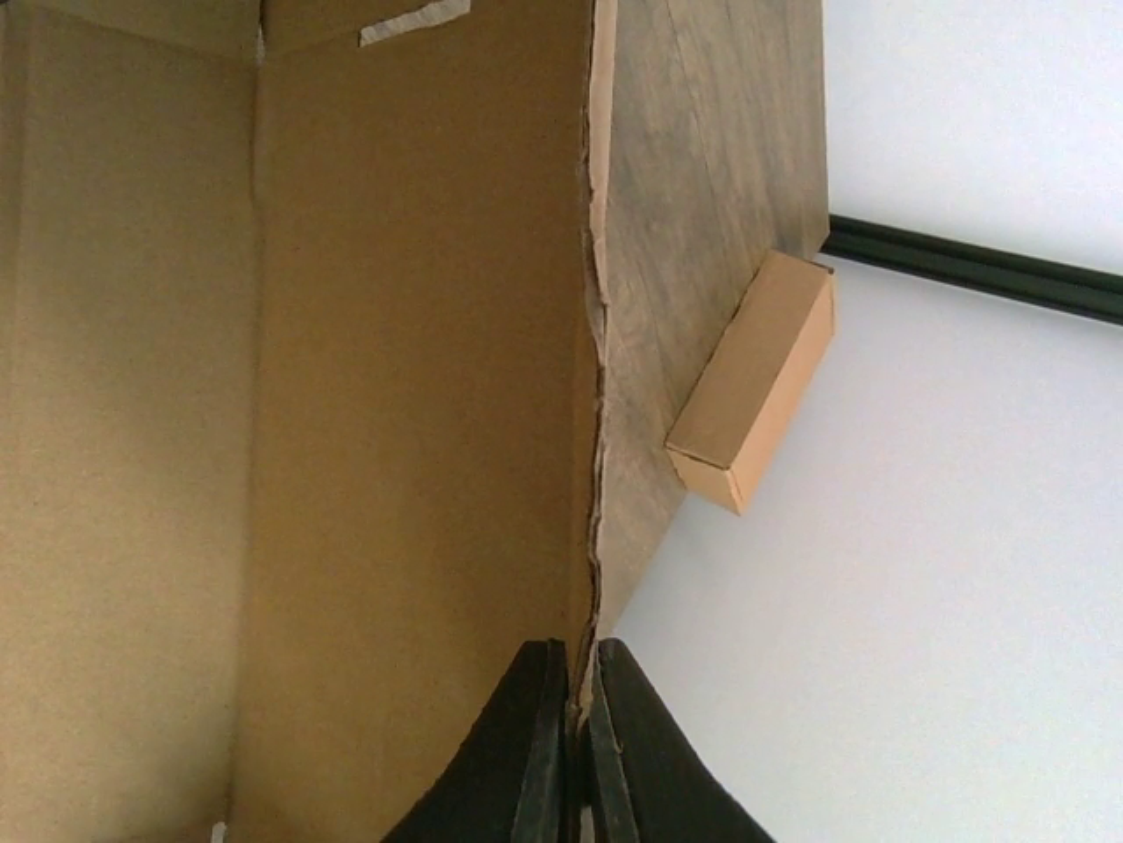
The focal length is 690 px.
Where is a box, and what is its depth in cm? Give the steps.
Position in the image: (727, 434)
Edges: (696, 493), (815, 266)
Size in pixels = √((815 - 696)² + (493 - 266)²) = 256 px
Real size ≈ 19.6 cm
Depth = focal length · real size / size in pixels = 690 · 19.6 / 256 = 52.8 cm
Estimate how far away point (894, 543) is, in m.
0.569
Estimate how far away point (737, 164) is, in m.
0.443
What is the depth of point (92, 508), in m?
0.143
